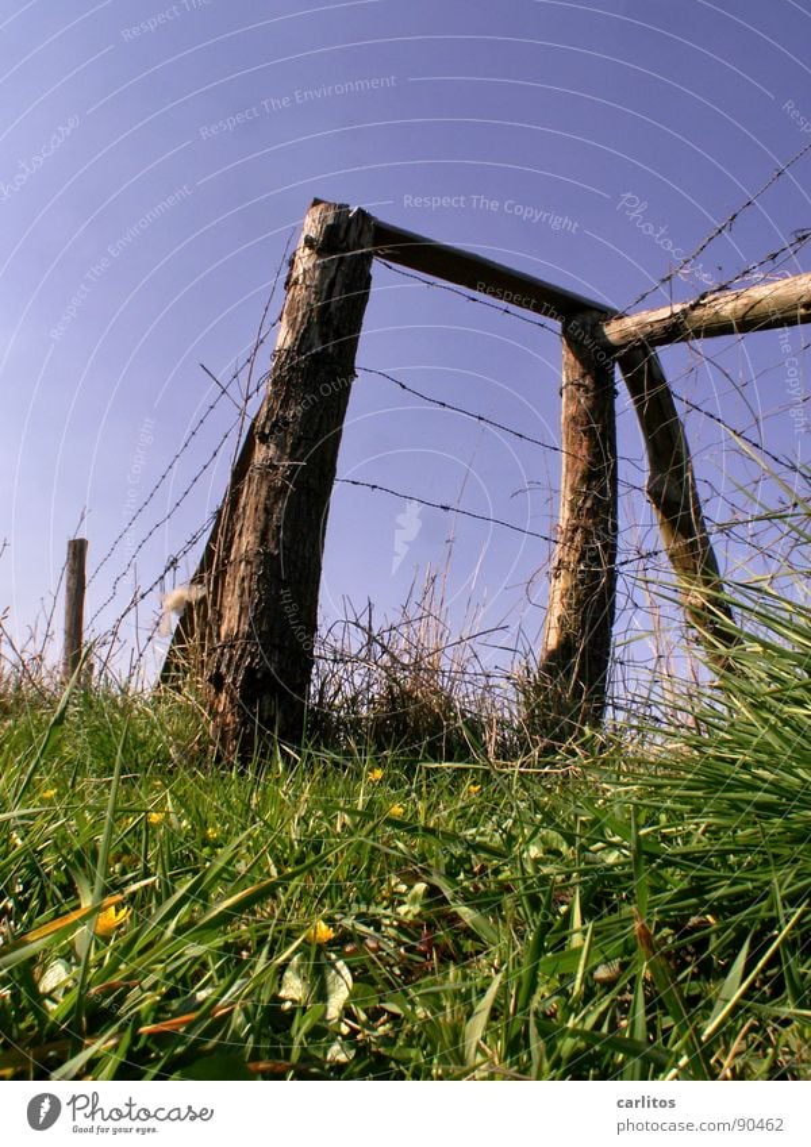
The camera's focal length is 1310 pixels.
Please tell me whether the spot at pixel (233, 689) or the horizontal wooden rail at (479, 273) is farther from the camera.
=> The horizontal wooden rail at (479, 273) is the farther one.
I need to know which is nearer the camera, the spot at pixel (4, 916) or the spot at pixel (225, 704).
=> The spot at pixel (4, 916) is closer.
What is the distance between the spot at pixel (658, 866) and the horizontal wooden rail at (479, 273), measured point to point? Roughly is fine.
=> roughly 2.0 meters
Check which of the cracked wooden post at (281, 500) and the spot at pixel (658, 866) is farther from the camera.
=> The farther one is the cracked wooden post at (281, 500).
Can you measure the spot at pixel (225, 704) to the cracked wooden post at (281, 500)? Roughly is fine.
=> About 0.5 meters apart.
